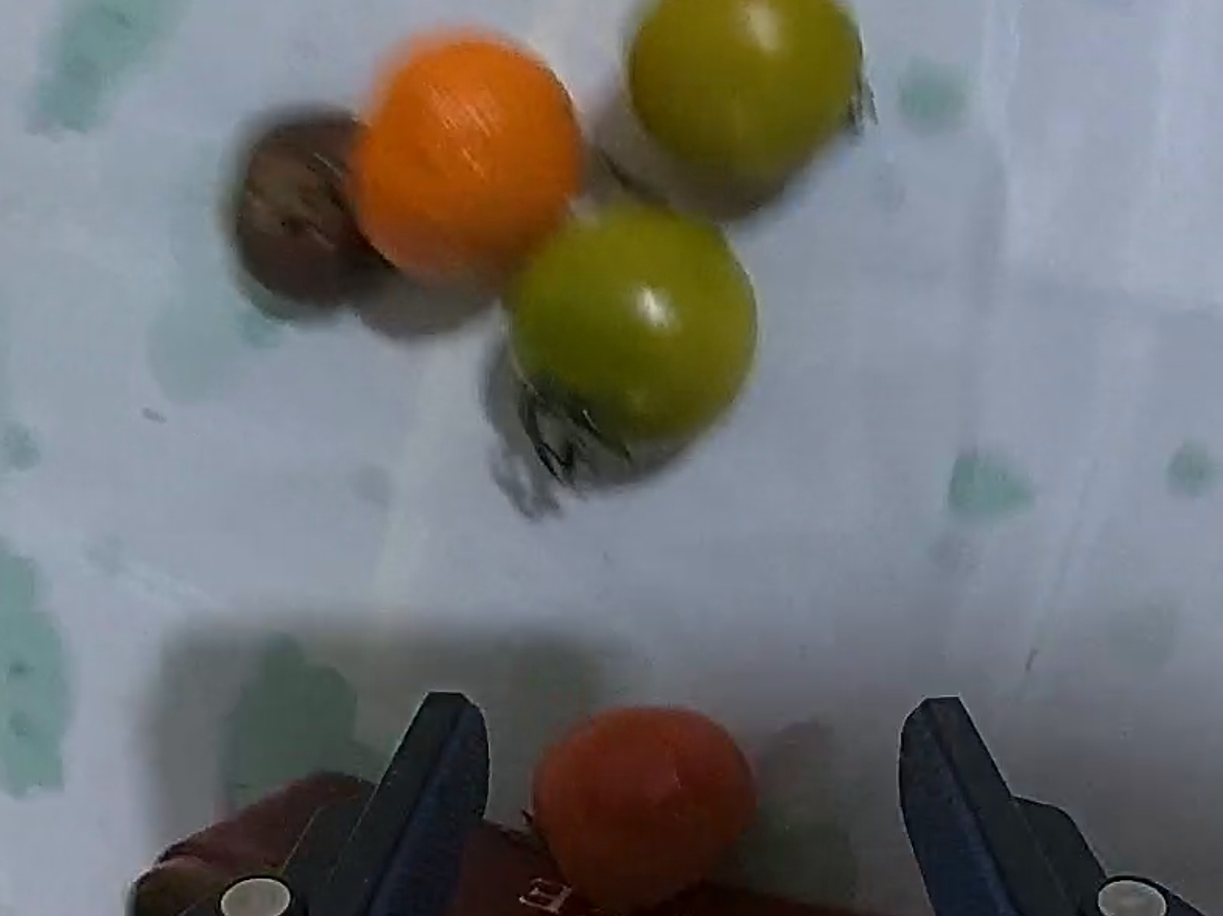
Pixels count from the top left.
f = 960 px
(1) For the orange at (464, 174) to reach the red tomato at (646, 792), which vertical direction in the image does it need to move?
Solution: down
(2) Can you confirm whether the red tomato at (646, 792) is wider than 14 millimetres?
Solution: yep
